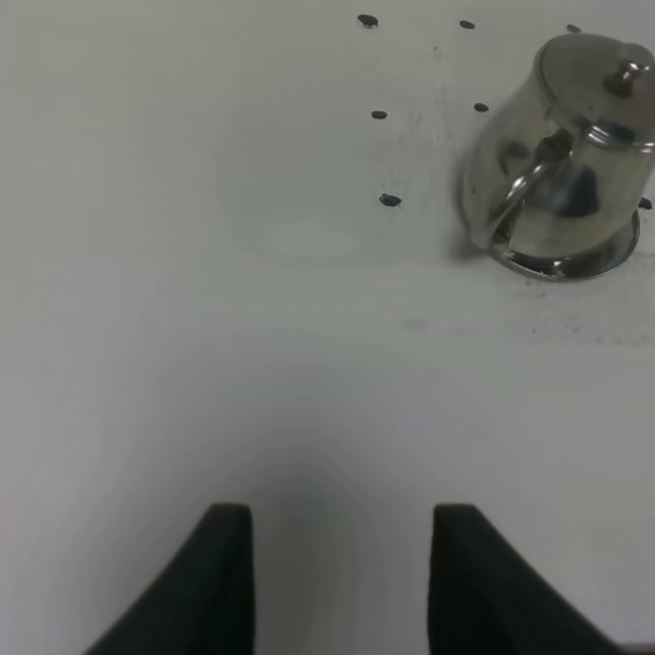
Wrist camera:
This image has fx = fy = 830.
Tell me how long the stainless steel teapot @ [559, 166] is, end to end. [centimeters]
My estimate is 11.3 cm.
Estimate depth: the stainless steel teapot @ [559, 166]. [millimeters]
Approximately 371 mm.
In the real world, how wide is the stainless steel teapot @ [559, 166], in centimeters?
Best guess: 7.8 cm.
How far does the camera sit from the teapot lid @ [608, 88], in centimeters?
36.2 cm or so.
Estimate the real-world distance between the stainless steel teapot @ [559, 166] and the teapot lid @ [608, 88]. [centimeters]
About 3.8 cm apart.
